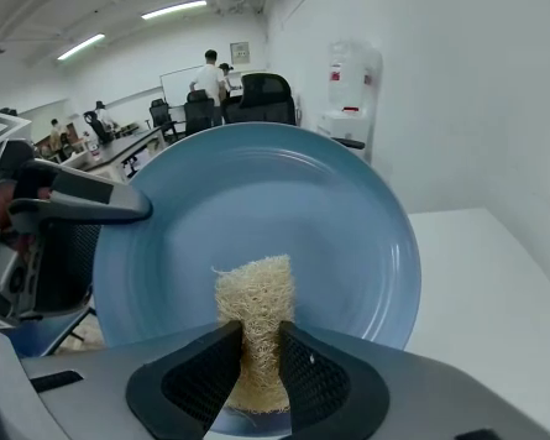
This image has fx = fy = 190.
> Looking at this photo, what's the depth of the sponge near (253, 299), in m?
Around 0.102 meters.
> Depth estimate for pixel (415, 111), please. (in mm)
Around 744 millimeters.
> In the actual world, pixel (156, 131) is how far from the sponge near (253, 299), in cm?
Around 230.7 centimeters.
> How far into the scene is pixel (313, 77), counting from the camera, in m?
Around 1.814 meters.
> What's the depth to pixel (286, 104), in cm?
Around 106.5 centimeters.
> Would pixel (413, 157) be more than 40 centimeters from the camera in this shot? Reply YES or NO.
YES.
